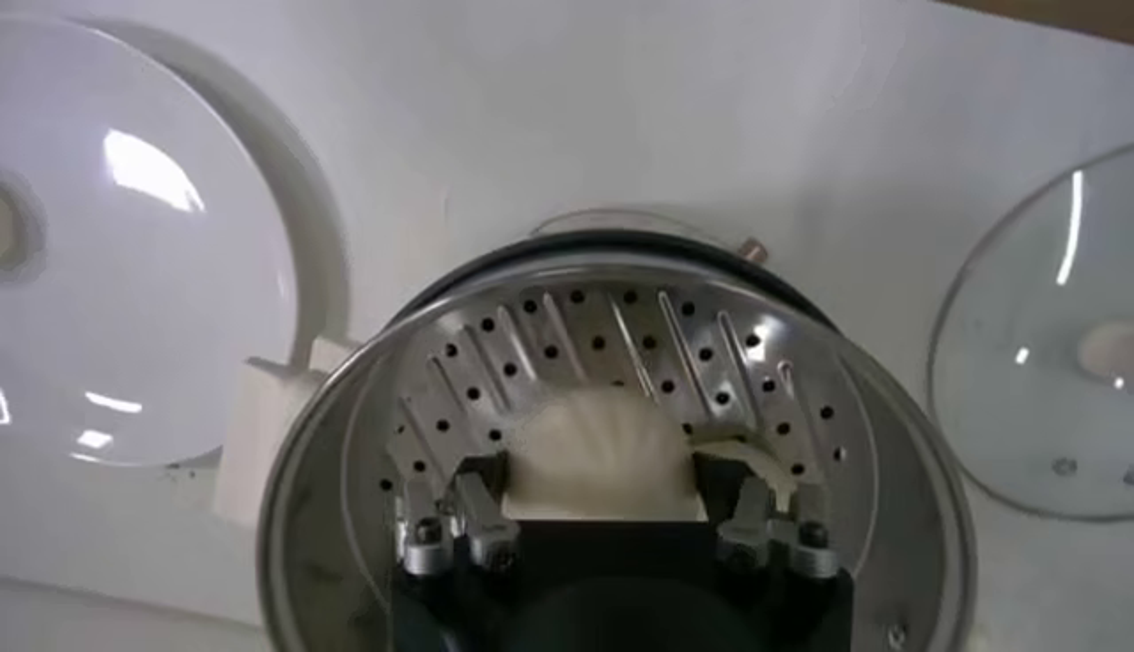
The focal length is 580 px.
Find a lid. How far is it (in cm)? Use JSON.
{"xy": [1044, 357], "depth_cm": 41.5}
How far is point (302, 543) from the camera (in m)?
0.259
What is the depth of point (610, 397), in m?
0.241
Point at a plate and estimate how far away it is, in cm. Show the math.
Pixel: (123, 266)
Edges: (147, 59), (147, 465)
Apparent size = 465 - 59 = 406 px
Real size: about 31.1 cm
Distance = focal length * real size / apparent size = 580 * 31.1 / 406 = 44.4 cm
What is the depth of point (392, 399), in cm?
29.5
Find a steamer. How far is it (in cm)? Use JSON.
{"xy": [585, 348], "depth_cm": 28.5}
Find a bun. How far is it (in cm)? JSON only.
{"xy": [594, 457], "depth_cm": 22.8}
